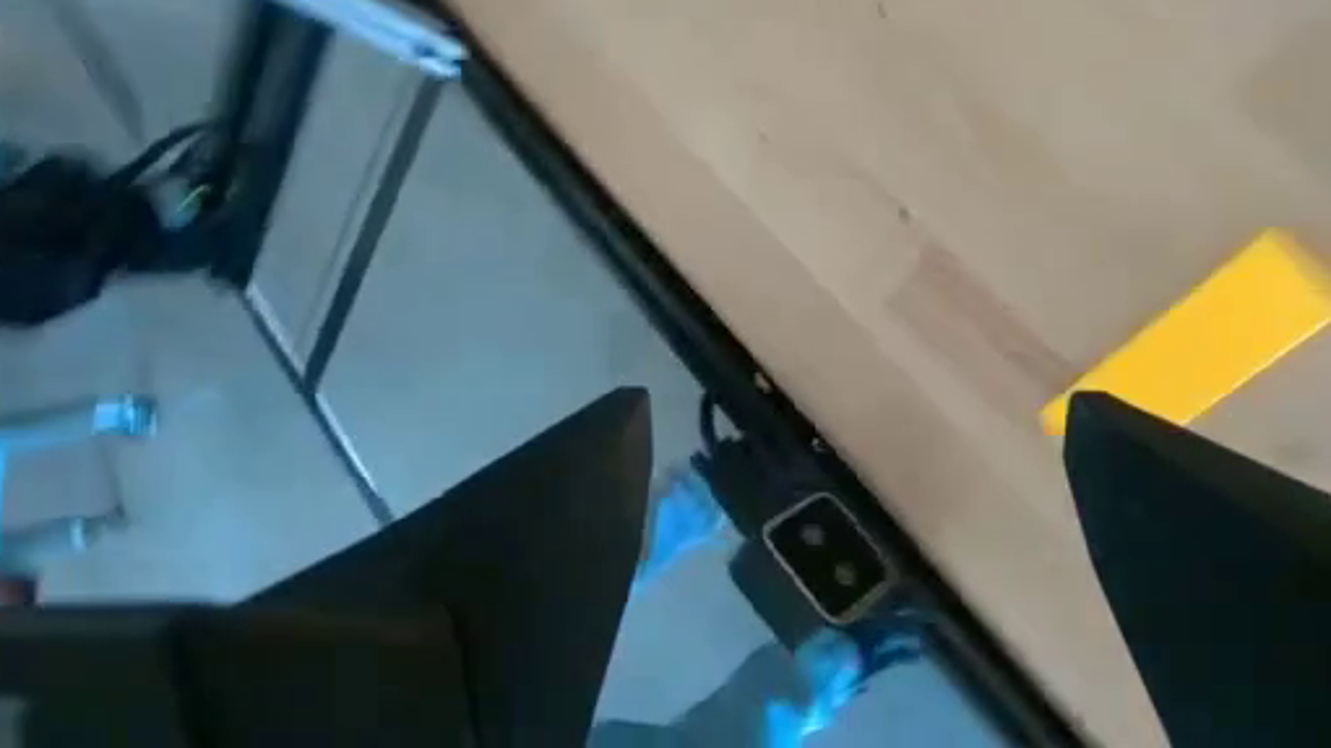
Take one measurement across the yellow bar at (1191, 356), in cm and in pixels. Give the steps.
Actual size ≈ 2.9 cm
Edges: (1161, 314), (1221, 399)
Apparent size = √((1221 - 1161)² + (399 - 314)²) = 104 px
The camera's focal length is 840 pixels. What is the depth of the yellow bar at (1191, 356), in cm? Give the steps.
Distance = focal length · actual size / apparent size = 840 · 2.9 / 104 = 23.4 cm
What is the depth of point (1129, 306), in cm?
26.9
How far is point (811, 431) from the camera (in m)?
0.35
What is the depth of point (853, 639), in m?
0.29
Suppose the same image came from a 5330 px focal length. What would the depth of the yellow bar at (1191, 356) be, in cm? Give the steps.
Distance = focal length · actual size / apparent size = 5330 · 2.9 / 104 = 148.6 cm
